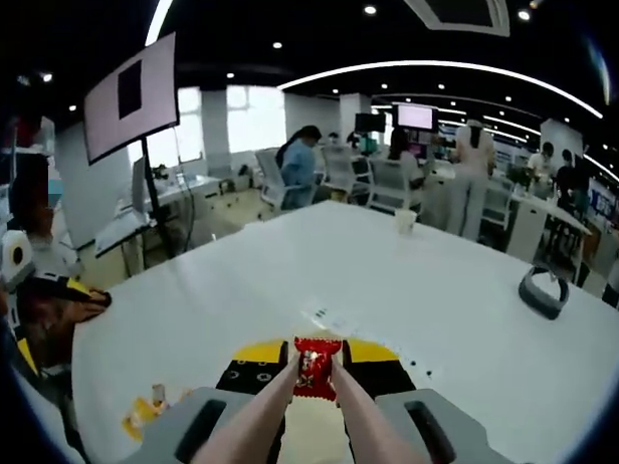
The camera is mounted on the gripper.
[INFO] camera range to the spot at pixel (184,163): 150.3 inches
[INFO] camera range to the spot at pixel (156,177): 82.1 inches
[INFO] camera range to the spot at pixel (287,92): 190.4 inches
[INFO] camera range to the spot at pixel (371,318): 14.4 inches
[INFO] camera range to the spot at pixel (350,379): 2.6 inches
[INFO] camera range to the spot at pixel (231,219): 122.5 inches
